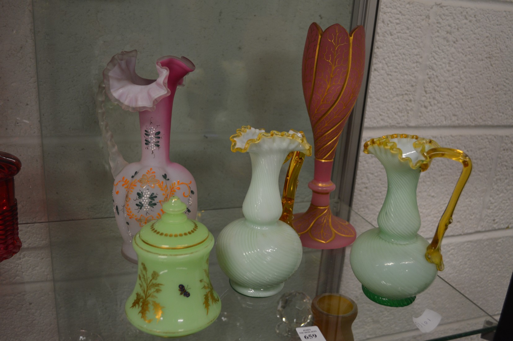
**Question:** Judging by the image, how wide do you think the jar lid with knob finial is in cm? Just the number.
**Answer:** 7.5

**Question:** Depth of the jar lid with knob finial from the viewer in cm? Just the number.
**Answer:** 71.6

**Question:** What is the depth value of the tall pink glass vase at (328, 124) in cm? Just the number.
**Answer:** 89.3

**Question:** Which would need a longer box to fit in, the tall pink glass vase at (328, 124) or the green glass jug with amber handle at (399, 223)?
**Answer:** tall pink glass vase

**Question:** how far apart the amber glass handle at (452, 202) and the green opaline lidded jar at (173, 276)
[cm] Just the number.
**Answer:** 34.7

